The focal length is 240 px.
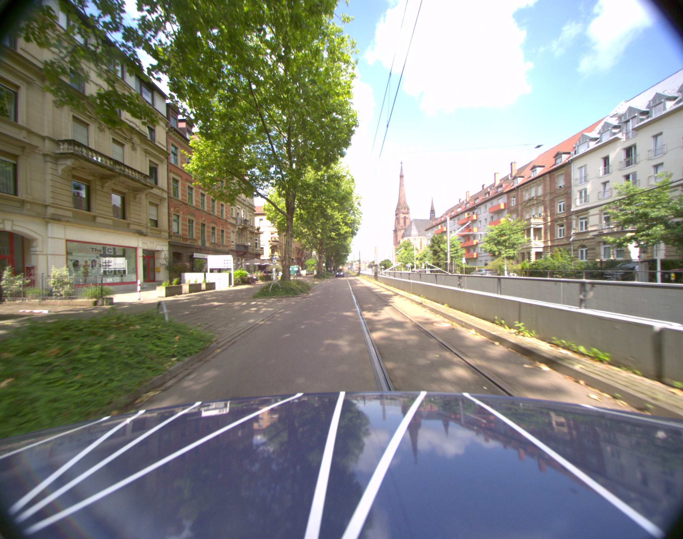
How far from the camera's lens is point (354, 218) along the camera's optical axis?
4265 cm

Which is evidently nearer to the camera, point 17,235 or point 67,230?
point 17,235

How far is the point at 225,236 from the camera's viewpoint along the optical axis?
32.8 m

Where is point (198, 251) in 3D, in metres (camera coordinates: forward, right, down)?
(26.52, -16.02, -2.27)

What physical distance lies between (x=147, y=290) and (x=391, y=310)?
19.0 meters

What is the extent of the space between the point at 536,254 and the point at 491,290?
27005mm

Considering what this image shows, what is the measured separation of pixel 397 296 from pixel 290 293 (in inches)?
245

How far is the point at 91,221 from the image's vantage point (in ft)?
50.2

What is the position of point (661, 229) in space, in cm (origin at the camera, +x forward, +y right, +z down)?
(1513, 2009, -270)

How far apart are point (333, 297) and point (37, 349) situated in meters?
11.7

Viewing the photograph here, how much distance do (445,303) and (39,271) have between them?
66.2 feet

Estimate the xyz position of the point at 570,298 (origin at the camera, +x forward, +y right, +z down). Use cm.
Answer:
(1208, 1147, 131)

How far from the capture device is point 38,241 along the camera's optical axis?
1265 centimetres

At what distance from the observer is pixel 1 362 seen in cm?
279

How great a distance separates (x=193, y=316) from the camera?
8.54m

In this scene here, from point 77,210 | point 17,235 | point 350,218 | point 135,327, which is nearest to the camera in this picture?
point 135,327

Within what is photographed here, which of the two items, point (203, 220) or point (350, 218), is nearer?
point (203, 220)

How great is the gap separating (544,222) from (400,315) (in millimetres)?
40186

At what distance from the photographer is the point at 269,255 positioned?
5738cm

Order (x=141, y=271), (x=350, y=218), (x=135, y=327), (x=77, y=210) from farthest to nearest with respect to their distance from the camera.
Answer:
(x=350, y=218)
(x=141, y=271)
(x=77, y=210)
(x=135, y=327)

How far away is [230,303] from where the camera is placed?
38.4 ft

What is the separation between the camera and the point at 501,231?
104ft

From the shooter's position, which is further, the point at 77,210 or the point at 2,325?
the point at 77,210
